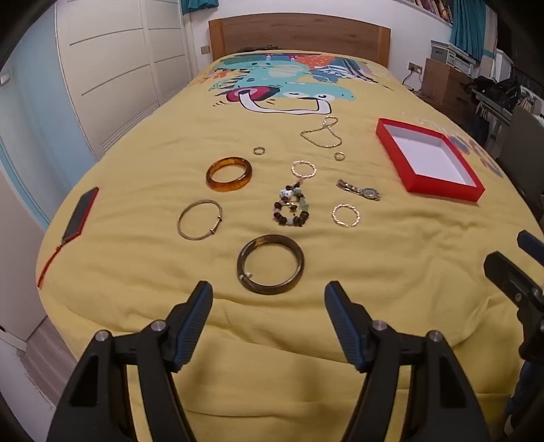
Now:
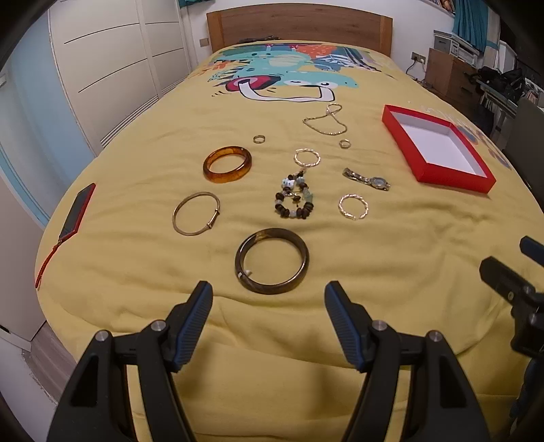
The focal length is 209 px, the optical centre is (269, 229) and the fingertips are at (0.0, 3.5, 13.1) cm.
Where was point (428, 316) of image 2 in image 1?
[414, 314]
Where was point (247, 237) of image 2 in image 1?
[248, 242]
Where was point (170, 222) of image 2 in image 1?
[175, 227]
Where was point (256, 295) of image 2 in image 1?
[256, 295]
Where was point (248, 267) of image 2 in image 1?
[248, 270]
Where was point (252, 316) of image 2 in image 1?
[253, 316]
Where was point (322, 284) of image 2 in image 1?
[319, 284]
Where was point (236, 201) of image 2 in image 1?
[237, 209]
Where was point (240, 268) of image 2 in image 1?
[241, 270]
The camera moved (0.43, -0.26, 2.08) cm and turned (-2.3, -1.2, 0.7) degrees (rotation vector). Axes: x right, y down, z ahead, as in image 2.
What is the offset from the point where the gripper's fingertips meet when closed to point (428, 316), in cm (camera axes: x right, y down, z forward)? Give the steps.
In image 1: (414, 314)
Lens distortion: too large to triangulate
Estimated depth ≈ 14.8 cm
Right of the camera ≈ 15.7 cm
Down from the camera ≈ 8.6 cm
From the fingertips = (right, down, depth) − fingertips = (15.7, 8.6, 14.8) − (0.0, 3.5, 13.1) = (15.7, 5.1, 1.7) cm
If I closed now, would that point be between the fingertips? no
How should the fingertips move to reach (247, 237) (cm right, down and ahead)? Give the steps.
In image 1: (248, 242)
Lens distortion: small
Without the rotation = (248, 242) rotated by (2.3, 1.2, -0.7) degrees = (253, 234)
Parallax in x = 253 − 247 = 6 px, too small to triangulate
Estimated depth ≈ 23.3 cm
Right of the camera = (x − centre x) × depth / focal length = (247 − 269) × 23.3 / 209 = -2.5 cm
Down from the camera = (y − centre y) × depth / focal length = (237 − 229) × 23.3 / 209 = 0.9 cm
From the fingertips = (right, down, depth) − fingertips = (-2.5, 0.9, 23.3) − (0.0, 3.5, 13.1) = (-2.5, -2.6, 10.2) cm
If I closed now, would that point be between the fingertips? no
